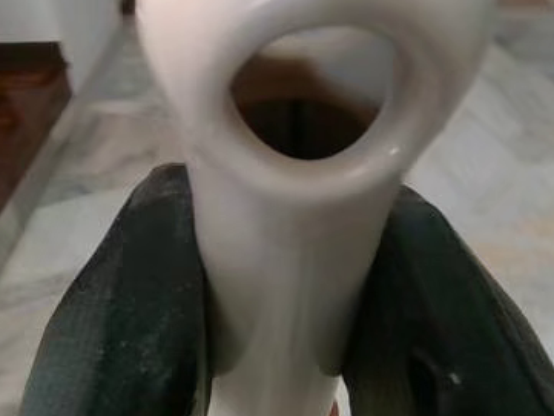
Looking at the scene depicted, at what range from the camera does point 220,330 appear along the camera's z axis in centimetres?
7.6

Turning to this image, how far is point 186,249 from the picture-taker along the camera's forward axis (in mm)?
69

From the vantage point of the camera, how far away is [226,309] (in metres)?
0.072

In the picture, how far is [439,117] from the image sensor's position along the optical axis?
66 millimetres

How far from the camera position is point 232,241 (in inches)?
2.55

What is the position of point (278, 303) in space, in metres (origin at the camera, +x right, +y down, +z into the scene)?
(0.000, 0.010, 0.070)

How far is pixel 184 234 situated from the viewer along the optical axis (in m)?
0.071

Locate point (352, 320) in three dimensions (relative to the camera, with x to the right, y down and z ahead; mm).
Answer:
(9, 13, 79)

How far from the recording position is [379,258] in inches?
3.03

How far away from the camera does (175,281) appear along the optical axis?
2.56 inches

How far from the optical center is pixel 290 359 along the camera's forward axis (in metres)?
0.080
